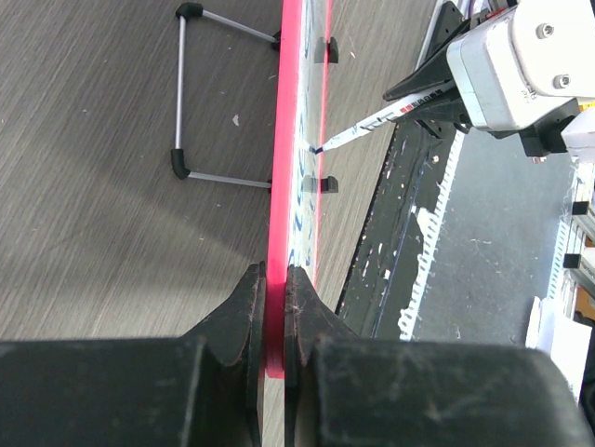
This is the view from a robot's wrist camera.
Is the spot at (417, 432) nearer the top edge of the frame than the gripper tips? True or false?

False.

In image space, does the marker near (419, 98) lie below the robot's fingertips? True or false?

False.

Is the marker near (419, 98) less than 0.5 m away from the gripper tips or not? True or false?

True.

